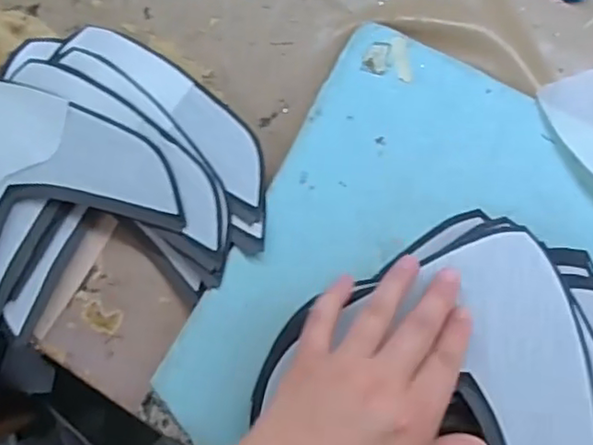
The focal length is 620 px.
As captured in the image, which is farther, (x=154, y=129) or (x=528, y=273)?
(x=154, y=129)

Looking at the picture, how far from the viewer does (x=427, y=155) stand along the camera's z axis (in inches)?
15.86

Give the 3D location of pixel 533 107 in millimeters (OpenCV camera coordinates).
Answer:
(158, -77, 402)

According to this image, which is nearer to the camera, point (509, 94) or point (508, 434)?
point (508, 434)

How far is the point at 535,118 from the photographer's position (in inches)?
15.74

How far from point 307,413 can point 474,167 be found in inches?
7.72

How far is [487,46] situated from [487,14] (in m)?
0.029

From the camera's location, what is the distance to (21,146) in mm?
422

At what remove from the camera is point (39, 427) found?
41.36 inches

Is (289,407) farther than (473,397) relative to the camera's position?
No

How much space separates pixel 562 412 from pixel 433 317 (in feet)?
0.300

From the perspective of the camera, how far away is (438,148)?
40.3cm

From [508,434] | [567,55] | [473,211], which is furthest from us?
[567,55]

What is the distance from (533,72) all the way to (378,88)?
0.117 meters

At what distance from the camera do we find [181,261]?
41.8 centimetres

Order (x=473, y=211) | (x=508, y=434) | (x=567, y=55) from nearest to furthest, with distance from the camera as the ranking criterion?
(x=508, y=434), (x=473, y=211), (x=567, y=55)

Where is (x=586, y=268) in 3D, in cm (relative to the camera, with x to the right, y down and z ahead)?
(17.5, 2.7, 36.8)

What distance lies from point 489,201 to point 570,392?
12.2 cm

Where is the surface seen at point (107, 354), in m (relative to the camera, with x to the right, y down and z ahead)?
(-0.124, 0.086, 0.425)

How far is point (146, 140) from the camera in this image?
420 mm

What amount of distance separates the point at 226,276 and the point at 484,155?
18.3cm

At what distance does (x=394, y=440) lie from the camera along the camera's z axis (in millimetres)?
282

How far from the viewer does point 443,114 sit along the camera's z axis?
1.329 feet
